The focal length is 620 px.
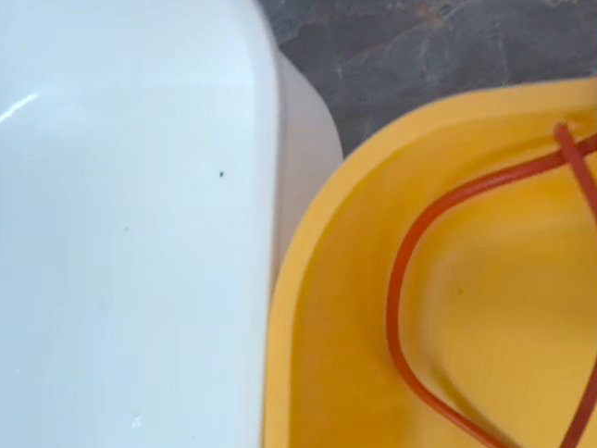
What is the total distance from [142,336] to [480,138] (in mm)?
146

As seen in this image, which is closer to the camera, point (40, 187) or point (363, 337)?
point (363, 337)

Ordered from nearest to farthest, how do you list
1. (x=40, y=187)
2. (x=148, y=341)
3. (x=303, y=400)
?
(x=303, y=400), (x=148, y=341), (x=40, y=187)

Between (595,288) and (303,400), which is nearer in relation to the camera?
(303,400)

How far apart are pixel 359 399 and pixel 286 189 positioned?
0.052 m

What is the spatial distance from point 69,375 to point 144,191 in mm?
64

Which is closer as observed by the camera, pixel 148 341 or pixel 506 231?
pixel 506 231

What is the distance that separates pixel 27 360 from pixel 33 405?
0.015m

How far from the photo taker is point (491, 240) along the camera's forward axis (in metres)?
0.178

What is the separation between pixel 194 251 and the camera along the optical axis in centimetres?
23.0

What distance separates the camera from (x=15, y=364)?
257 millimetres

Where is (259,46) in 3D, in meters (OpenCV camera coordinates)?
(-0.006, -0.037, 0.152)

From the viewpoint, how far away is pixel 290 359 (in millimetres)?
138

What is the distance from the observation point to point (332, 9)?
0.222 m

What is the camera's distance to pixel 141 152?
243 mm

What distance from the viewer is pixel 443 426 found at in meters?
0.179

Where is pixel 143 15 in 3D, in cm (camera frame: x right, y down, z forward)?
(-3.9, -5.5, 20.6)

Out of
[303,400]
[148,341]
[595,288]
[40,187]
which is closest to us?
[303,400]

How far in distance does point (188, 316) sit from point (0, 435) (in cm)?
7.9

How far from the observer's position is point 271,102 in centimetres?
14.8

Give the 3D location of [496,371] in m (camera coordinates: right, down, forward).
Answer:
(0.057, 0.041, 0.174)

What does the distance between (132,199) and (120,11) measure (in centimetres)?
6.1

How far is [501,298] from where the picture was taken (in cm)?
17.6
